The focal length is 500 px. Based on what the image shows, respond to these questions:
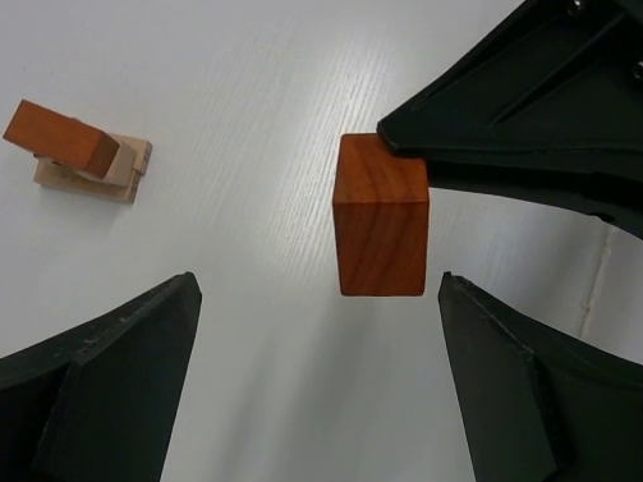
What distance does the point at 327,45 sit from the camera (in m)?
0.42

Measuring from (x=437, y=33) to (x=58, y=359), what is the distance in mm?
414

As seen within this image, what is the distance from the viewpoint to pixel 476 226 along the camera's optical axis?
402mm

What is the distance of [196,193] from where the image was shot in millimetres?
402

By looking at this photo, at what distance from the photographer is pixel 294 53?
0.42 m

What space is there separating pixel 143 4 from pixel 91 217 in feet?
0.61

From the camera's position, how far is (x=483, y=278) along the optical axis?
0.40 metres

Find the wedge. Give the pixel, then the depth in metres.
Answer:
[382, 232], 0.156 metres

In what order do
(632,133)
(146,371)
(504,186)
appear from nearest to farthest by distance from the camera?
(146,371), (632,133), (504,186)

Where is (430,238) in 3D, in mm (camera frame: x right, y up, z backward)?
(87, 2, -400)

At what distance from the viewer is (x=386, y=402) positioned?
0.39m

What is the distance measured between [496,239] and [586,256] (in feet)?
0.25

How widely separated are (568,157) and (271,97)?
304 mm

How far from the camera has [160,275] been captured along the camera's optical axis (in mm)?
395

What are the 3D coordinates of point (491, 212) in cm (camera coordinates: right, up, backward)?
(13.9, 2.3, -40.3)

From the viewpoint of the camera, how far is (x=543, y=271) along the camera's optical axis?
0.40 meters

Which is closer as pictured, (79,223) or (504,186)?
(504,186)

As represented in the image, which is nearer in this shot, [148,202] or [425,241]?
[425,241]
